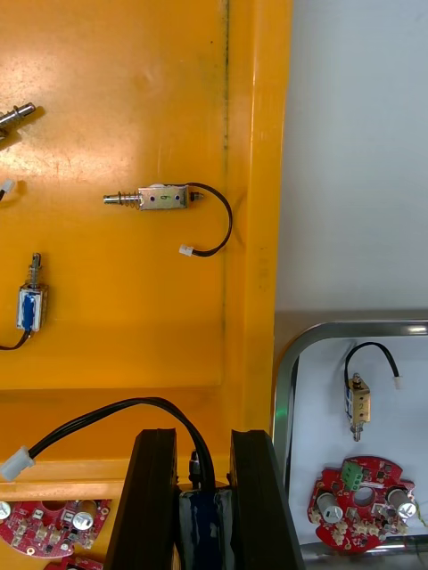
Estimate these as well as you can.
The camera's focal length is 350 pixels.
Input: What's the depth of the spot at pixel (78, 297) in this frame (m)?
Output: 0.245
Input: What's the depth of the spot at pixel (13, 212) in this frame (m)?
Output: 0.227
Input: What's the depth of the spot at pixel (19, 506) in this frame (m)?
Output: 0.283
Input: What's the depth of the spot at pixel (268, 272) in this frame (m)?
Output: 0.176
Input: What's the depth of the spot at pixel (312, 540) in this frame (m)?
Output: 0.315
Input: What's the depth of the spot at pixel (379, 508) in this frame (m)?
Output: 0.299
